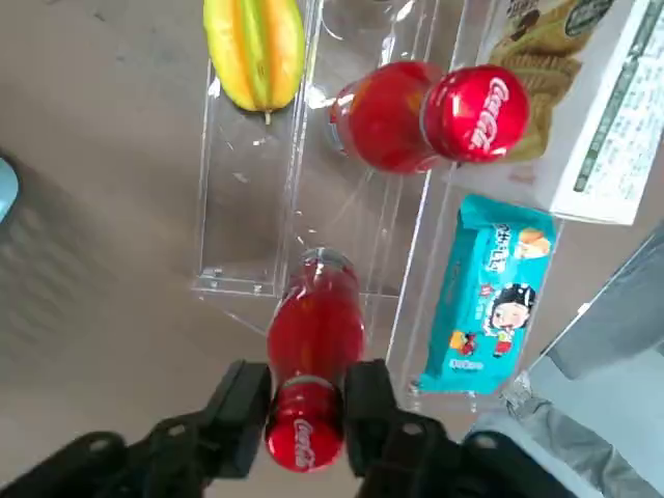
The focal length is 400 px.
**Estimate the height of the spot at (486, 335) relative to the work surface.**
about 19.0 centimetres

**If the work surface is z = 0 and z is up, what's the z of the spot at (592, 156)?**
about 25.1 centimetres

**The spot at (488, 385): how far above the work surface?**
about 18.5 centimetres

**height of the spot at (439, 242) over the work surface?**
about 15.8 centimetres

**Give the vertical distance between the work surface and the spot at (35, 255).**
about 0.0 centimetres

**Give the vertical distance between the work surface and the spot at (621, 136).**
about 25.2 centimetres

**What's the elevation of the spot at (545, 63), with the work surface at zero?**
about 21.7 centimetres

